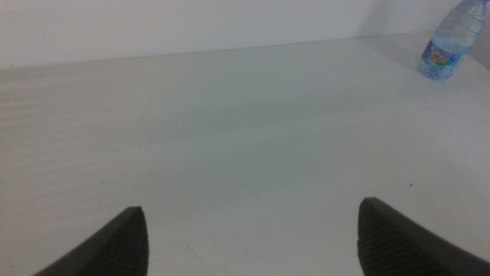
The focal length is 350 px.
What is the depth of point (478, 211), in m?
0.441
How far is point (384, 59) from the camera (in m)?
0.711
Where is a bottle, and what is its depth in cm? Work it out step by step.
Pixel: (452, 42)
Endpoints: (438, 27), (471, 46)
Size in pixels = √((471 - 438)² + (46 - 27)²) = 38 px
True size ≈ 6.3 cm
Depth = focal length · true size / size in pixels = 350 · 6.3 / 38 = 58.0 cm
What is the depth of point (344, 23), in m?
0.681
